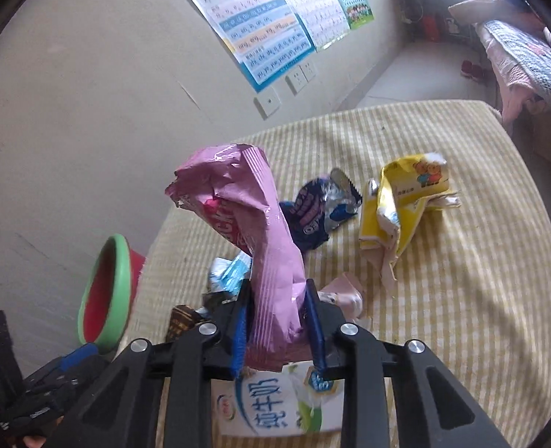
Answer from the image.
So how far away from us is the pink wrapper @ (261, 241) in this picture?
1: 0.062 m
2: 0.098 m
3: 0.240 m
4: 0.153 m
=> 2
How far from the camera would you say the point at (384, 173) is?
1: 0.158 m
2: 0.062 m
3: 0.099 m
4: 0.254 m
=> 1
Camera-to-checked tablecloth @ (460, 278) range?
1: 0.268 m
2: 0.562 m
3: 0.128 m
=> 3
